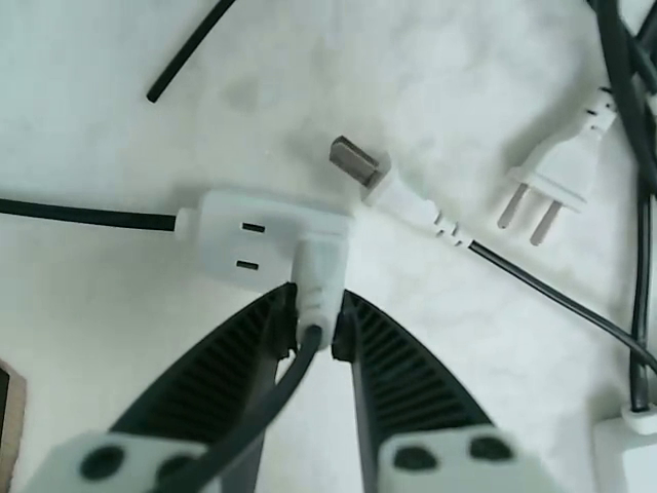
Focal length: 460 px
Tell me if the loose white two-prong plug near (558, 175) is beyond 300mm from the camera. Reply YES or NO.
NO.
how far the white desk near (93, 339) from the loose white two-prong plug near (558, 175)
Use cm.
Roughly 16.5cm.
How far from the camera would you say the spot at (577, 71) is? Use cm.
Roughly 14.4cm.
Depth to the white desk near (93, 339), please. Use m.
Roughly 0.168m.
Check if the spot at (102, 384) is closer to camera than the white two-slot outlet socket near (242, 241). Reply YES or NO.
NO.
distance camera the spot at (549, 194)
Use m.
Roughly 0.143m.
